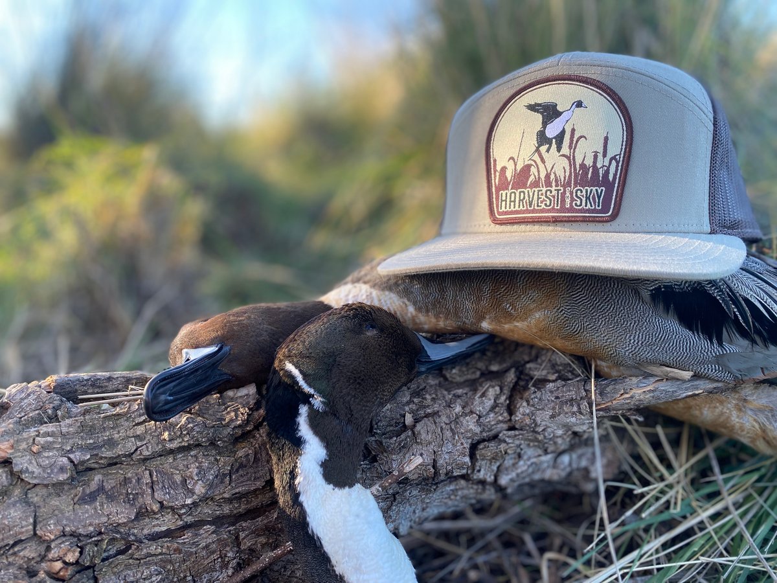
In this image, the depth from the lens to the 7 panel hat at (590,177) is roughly 400 mm.
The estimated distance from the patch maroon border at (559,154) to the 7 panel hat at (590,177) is 21 mm.
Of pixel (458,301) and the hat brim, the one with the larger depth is pixel (458,301).
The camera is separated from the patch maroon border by 405 mm.
